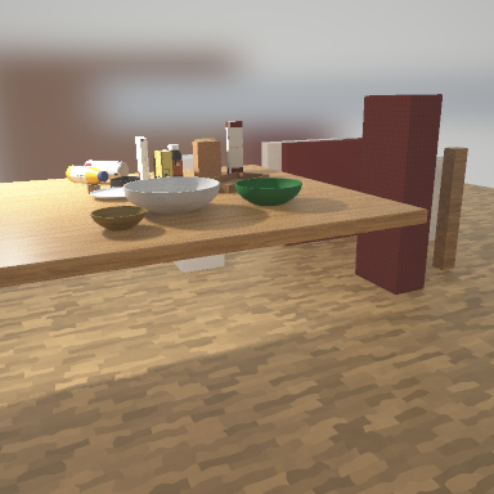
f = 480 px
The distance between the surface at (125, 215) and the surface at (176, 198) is 10.5 cm.
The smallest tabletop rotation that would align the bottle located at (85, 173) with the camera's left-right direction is 30 degrees.
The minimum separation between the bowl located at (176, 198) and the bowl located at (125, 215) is 1.5 cm.
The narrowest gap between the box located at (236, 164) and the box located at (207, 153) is 4.4 cm.
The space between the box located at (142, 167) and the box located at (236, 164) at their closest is 23.5 cm.
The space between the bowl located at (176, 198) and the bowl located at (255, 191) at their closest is 4.2 cm.
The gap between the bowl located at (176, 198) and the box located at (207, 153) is 23.4 cm.
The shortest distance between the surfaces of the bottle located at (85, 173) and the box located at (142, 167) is 8.6 cm.
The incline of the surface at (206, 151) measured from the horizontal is 90 degrees.
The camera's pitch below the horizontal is 17 degrees.
